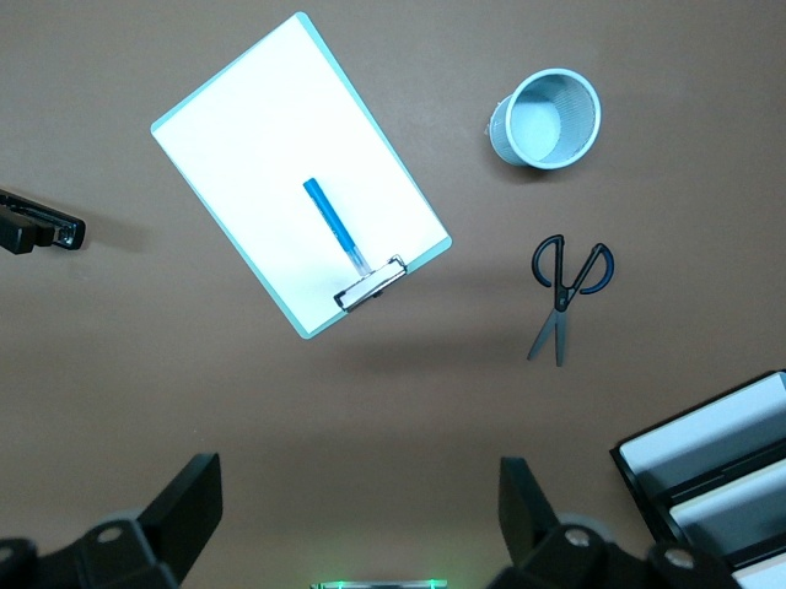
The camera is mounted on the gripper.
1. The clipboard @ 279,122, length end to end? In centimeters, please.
30.9 cm
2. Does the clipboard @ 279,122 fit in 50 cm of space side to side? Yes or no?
yes
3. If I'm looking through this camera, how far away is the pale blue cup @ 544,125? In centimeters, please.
53.0 cm
